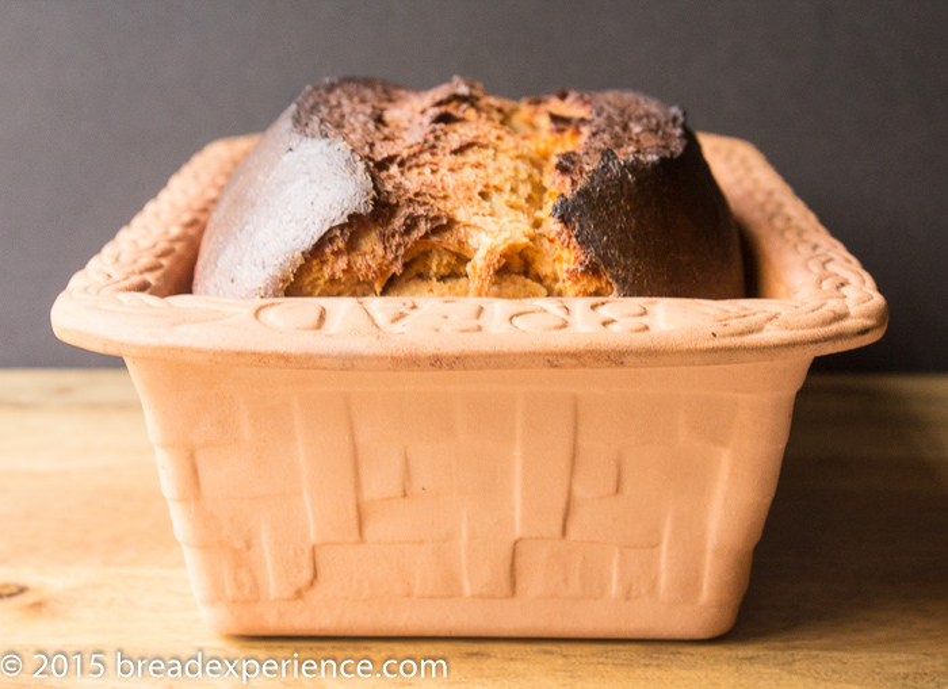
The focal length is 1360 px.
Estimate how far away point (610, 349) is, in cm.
22.9
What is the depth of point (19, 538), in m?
0.32
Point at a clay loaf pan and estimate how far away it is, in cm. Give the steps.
Position in the image: (471, 425)
Endpoints: (153, 425), (885, 324)
Size in the image = √((885 − 153)² + (425 − 324)²) = 739 px
Real size ≈ 13.8 cm
Depth = focal length × real size / size in the image = 1360 × 13.8 / 739 = 25.4 cm
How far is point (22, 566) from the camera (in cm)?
30.6
